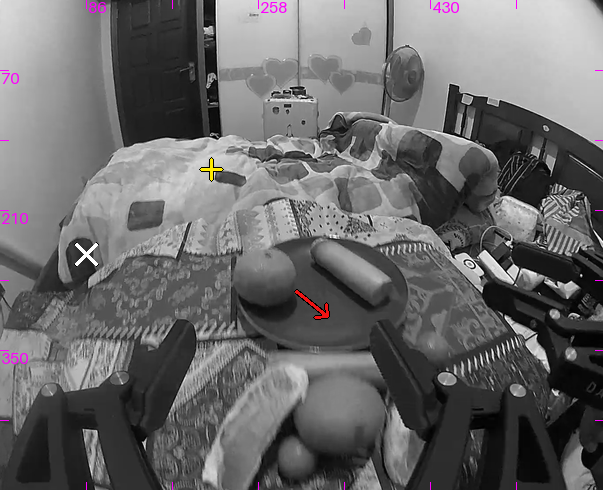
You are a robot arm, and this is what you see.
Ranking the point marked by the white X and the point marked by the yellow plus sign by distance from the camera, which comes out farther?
point marked by the yellow plus sign
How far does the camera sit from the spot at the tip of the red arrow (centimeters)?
28.4
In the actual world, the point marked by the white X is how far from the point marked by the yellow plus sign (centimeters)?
40.4
